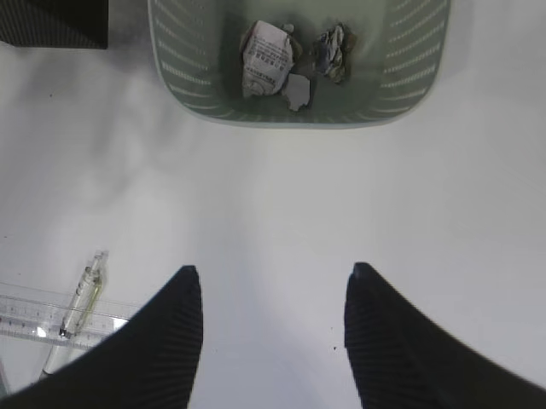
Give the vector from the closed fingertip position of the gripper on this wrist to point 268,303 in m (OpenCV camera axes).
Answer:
(-0.004, 0.061, 0.194)

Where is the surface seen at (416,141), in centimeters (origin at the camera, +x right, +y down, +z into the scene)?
(10.3, -3.5, 30.5)

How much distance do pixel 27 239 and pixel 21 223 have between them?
1.2 cm

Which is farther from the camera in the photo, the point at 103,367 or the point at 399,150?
the point at 399,150

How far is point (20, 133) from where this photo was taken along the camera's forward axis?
1.037 ft

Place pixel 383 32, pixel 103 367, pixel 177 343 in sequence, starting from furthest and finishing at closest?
pixel 383 32 > pixel 177 343 > pixel 103 367

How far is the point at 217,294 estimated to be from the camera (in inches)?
12.45

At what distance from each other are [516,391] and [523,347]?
30.1 cm

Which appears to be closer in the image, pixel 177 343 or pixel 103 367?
pixel 103 367

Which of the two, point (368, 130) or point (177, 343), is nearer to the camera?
point (177, 343)

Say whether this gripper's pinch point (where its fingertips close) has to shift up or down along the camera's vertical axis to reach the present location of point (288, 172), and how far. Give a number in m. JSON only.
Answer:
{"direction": "up", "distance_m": 0.037}

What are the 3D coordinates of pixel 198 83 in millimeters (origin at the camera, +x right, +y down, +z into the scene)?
(-50, -68, 274)

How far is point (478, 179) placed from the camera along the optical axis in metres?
0.305

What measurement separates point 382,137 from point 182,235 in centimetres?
16.6

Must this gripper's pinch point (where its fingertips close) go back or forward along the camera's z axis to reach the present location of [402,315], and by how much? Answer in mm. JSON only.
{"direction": "back", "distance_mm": 34}

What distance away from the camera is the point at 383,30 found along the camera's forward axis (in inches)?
11.71

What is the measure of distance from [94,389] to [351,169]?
26.2 centimetres

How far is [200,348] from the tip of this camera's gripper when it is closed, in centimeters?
2.7

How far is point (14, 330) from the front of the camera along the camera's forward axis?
1.060ft

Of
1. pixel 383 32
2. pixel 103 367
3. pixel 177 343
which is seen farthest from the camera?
pixel 383 32

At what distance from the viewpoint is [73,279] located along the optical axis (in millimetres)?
320

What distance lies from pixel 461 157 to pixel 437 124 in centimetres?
3.0

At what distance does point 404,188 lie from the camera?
307mm

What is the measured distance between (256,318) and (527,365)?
0.666ft

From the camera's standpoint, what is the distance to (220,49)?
0.305m

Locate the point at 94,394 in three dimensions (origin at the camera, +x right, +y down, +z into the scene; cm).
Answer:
(-2.7, 3.1, 6.3)

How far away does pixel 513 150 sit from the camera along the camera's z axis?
30.3 cm
